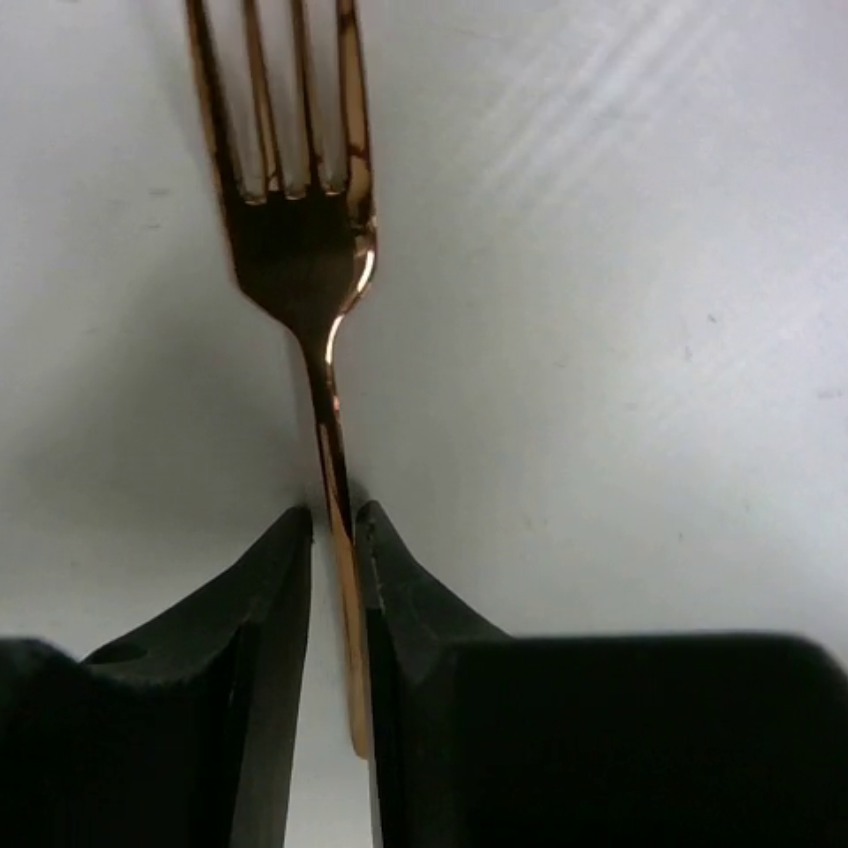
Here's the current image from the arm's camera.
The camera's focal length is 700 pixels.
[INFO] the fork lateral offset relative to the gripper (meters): 0.003 left
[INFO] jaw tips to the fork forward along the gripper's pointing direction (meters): 0.013
